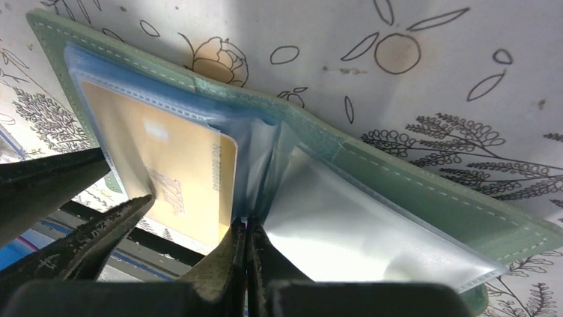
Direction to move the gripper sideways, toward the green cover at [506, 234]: right.
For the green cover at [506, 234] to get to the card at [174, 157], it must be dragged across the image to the left.
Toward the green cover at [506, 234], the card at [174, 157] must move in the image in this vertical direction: down.
